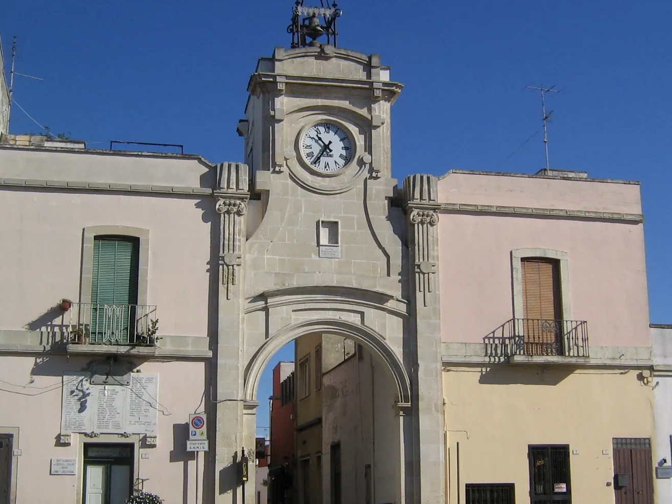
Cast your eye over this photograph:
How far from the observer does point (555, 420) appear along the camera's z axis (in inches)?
874

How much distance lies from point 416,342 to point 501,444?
299 cm

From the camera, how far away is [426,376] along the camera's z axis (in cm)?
2150

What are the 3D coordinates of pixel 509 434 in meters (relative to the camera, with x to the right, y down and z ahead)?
(3.95, 4.14, 21.83)

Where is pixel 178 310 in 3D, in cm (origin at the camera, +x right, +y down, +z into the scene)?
(-339, 127, 2070)

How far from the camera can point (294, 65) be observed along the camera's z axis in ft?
73.9

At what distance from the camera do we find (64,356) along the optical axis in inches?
785

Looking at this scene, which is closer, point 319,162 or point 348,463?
point 319,162

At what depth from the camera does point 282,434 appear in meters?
39.3

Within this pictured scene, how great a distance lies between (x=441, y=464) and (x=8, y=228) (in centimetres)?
1062

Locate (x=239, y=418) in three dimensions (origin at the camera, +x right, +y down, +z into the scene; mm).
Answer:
(-2043, 3516, 20281)

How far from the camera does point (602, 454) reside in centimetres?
2223

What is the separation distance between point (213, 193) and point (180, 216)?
880mm

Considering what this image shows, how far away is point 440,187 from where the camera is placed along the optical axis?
74.6 feet

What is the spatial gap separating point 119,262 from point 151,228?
3.32ft

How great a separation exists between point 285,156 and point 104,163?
13.3 feet

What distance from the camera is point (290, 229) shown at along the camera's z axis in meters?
21.7

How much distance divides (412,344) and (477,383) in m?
1.76

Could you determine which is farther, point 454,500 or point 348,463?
point 348,463

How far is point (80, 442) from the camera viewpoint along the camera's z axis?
1975 cm

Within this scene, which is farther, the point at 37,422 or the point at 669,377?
the point at 669,377
